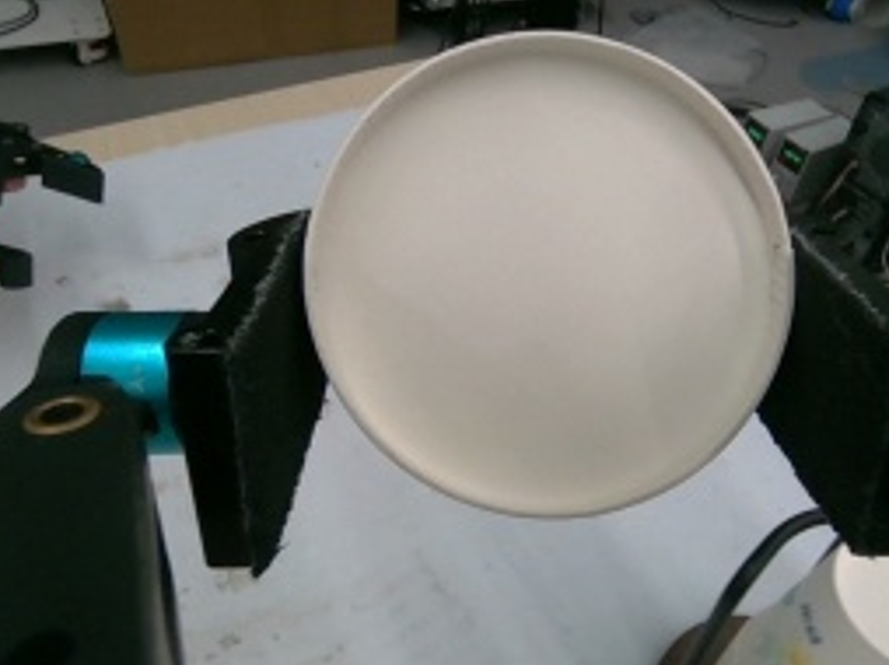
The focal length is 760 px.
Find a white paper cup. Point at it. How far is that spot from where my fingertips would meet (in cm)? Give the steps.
Where the fingertips would meet: at (532, 351), depth ≈ 11.2 cm
White paper cup: at (547, 267), depth ≈ 9.6 cm
Ahead = object depth − fingertip depth = 9.6 − 11.2 = -1.6 cm
Right of the fingertips ≈ 0.1 cm
Down from the fingertips ≈ -1.1 cm
Total distance = √(ahead² + right² + down²) = √((-1.6)² + 0.1² + (-1.1)²) = 1.9 cm
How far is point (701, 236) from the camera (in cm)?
9.6
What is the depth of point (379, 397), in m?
0.094
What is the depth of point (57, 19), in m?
1.958
